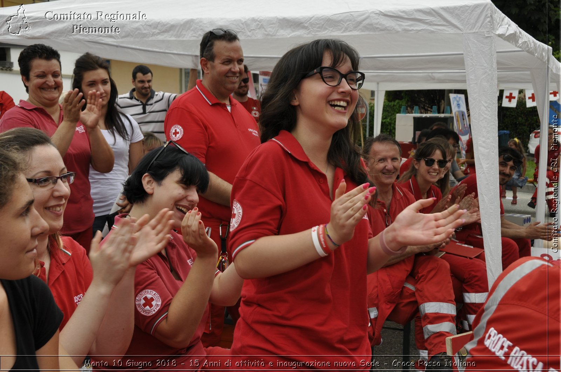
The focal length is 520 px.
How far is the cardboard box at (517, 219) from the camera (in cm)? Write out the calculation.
Endpoints: (505, 218), (530, 220)
Real size ≈ 27.7 cm
Size in the image = √((530 - 505)² + (220 - 218)²) = 25 px
Depth = focal length · real size / size in the image = 520 · 27.7 / 25 = 576.2 cm
